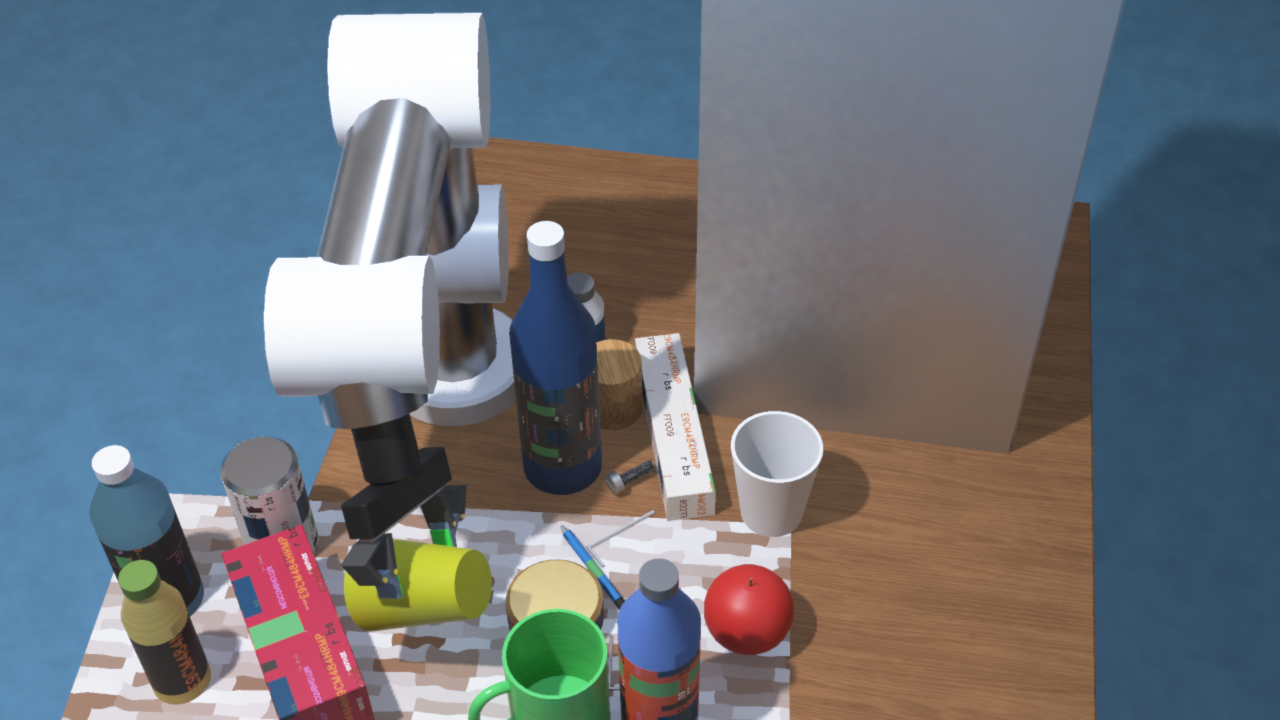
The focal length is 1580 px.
Now find how far the cylinder at (619,384) is from the cup at (425,588).
(1) 2.2 feet (2) 1.1 feet
(2)
Now find how far the point at (427,358) is from the bottle at (141,524).
(1) 0.6 feet (2) 1.0 feet (3) 2.6 feet (4) 1.6 feet
(2)
Now find how far the point at (321,683) is from the point at (1053,9).
(1) 5.5 feet (2) 1.2 feet (3) 2.5 feet (4) 0.5 feet
(3)
Now find how far the point at (540,265) is from the point at (197,549).
(1) 1.4 feet (2) 2.3 feet
(1)
